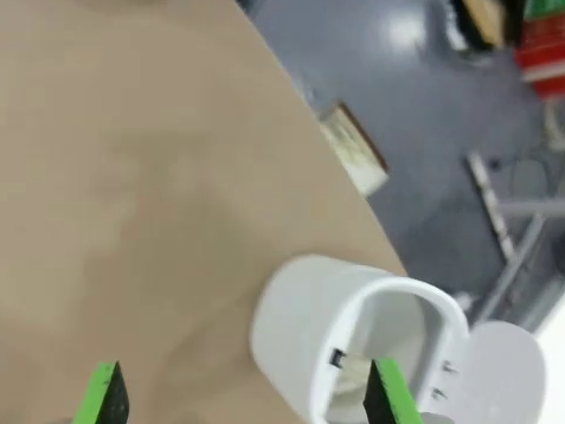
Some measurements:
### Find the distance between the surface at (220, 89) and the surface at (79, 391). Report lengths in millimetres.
That's roughly 298 mm.

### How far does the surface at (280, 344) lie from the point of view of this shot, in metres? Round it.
It's 0.31 m away.

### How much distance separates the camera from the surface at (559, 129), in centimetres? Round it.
It's 190 cm away.

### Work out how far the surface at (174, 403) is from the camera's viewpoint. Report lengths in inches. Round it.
Its depth is about 14 in.

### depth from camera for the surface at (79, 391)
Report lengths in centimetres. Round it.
I'd say 33 cm.

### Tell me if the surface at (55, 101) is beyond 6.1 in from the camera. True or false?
True.

